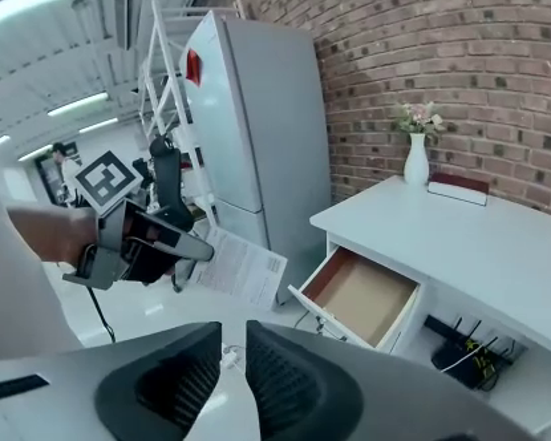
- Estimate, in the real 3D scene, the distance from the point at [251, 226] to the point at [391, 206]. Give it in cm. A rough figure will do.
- around 63 centimetres
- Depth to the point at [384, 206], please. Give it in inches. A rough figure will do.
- around 28 inches
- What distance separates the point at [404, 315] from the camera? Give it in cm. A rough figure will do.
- around 48 centimetres
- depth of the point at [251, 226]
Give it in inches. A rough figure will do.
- around 41 inches
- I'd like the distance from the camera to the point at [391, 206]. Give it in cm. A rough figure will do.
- around 69 centimetres
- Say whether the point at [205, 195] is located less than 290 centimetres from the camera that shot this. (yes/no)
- yes
